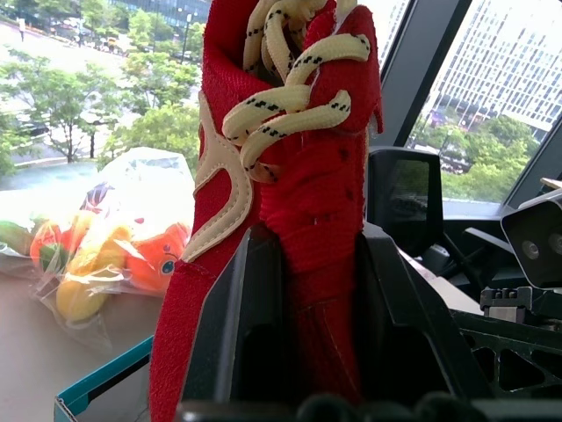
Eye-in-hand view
Of the two, the spot at [309, 315] and the spot at [142, 260], the one nearest the camera is the spot at [309, 315].
In the real scene, the spot at [35, 293] and the spot at [210, 146] are separated by 33 cm, point to point.
From the viewpoint of this photo, the spot at [210, 146] is 11 cm away.
From where the picture was taken, the spot at [35, 293] is about 34 cm away.
